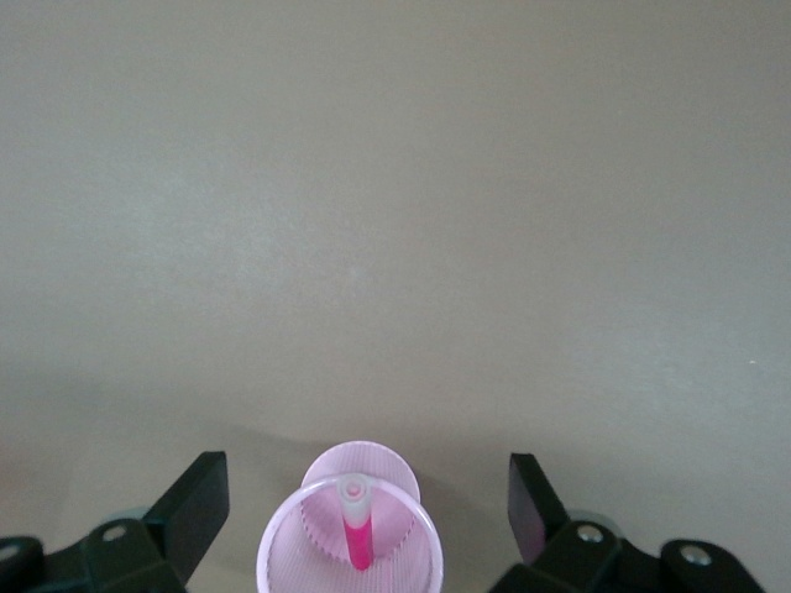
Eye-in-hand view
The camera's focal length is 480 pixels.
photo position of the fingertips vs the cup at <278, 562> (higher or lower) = higher
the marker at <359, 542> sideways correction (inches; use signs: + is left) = +0.4
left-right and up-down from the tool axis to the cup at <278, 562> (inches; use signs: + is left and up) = +2.1, -3.3
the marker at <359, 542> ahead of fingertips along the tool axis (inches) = 3.4
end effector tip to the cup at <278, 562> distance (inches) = 5.0
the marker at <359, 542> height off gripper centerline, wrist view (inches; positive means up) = -3.0
